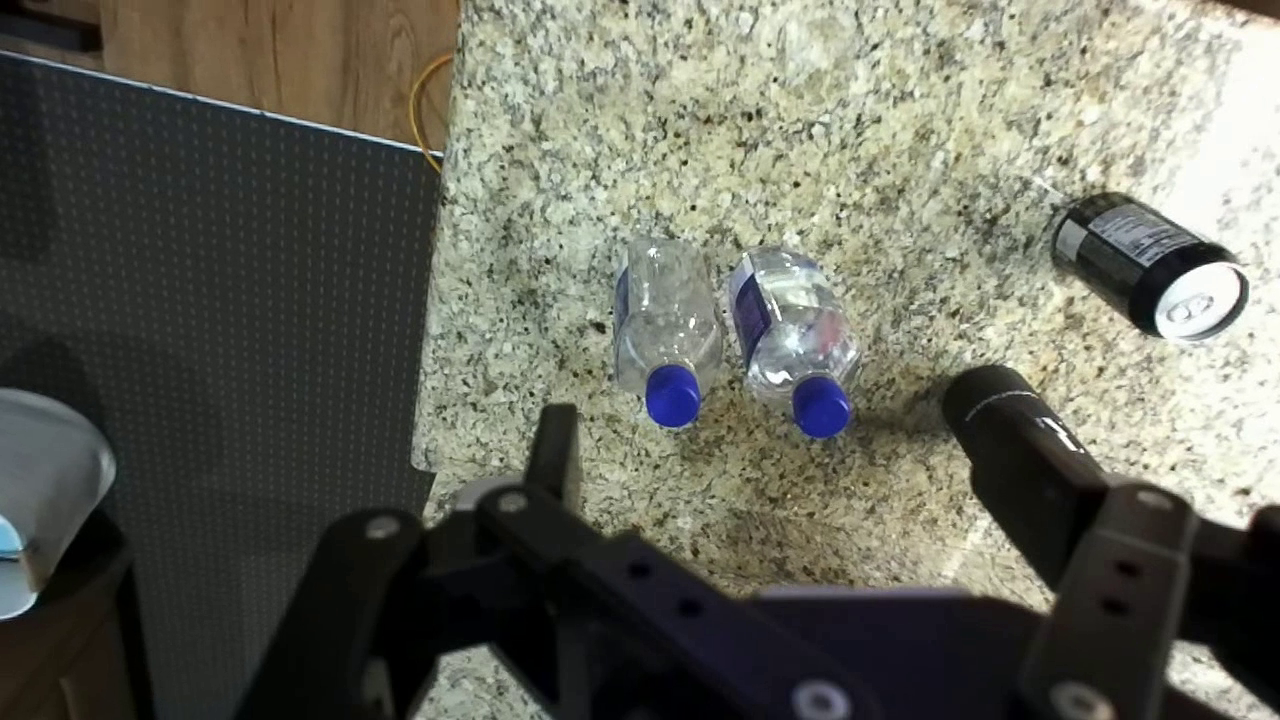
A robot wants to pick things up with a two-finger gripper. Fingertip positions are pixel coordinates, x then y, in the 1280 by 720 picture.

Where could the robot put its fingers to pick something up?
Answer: [[609, 362], [731, 366]]

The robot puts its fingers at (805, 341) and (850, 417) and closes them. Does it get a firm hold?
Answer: Yes

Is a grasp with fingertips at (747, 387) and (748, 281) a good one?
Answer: No

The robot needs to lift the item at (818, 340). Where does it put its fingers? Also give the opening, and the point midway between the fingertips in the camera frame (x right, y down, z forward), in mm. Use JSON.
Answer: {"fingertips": [[771, 412], [860, 381]], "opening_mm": 55, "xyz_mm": [101, 21, 433]}

